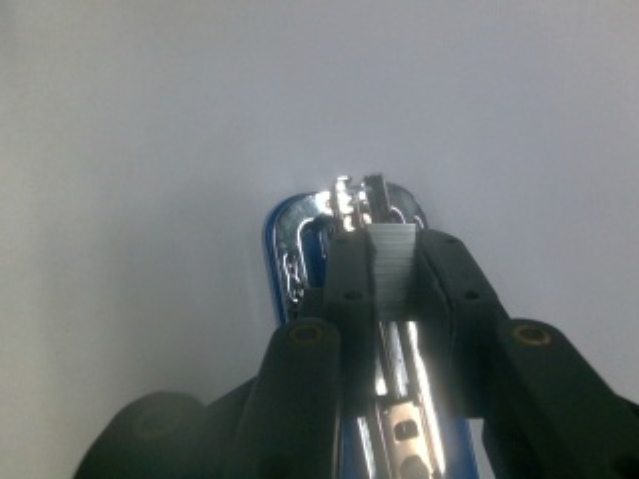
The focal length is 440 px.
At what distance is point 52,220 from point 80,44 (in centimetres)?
6.8

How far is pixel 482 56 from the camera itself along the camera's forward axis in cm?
18.0

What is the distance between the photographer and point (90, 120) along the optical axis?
16.3 cm

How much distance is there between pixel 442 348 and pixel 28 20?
0.190 m

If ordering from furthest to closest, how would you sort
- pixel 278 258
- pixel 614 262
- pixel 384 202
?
pixel 614 262 → pixel 278 258 → pixel 384 202

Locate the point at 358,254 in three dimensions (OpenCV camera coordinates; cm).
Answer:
(0.8, 0.3, 8.7)

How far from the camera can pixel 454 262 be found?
3.24 inches

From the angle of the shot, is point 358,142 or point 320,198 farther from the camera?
point 358,142

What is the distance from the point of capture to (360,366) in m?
0.074

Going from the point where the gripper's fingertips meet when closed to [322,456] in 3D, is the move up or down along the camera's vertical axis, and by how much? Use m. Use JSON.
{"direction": "down", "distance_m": 0.018}

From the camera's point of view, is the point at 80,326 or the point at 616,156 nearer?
the point at 80,326

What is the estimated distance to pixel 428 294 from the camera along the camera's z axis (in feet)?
0.272

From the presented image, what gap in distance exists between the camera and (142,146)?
0.532 feet

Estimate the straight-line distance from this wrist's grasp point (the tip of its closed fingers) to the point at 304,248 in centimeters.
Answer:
3.7

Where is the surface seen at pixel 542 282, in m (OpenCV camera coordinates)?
(0.086, 0.017, 0.161)

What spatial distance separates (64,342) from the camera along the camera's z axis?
147mm

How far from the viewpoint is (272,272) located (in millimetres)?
148

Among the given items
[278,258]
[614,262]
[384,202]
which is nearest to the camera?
[384,202]

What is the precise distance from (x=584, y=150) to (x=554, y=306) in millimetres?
68

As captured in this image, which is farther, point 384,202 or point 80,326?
point 80,326

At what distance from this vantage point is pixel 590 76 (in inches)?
7.15

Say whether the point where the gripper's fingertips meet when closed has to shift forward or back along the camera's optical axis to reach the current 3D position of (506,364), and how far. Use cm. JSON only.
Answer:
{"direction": "back", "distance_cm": 4.9}

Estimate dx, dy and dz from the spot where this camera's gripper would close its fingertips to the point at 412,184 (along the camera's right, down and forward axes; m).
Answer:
(0.019, -0.028, 0.055)

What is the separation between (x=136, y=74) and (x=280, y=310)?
0.104 metres

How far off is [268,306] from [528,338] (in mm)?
100

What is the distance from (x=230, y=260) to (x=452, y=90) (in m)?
0.112

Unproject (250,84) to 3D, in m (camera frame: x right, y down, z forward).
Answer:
(-0.026, -0.060, 0.170)
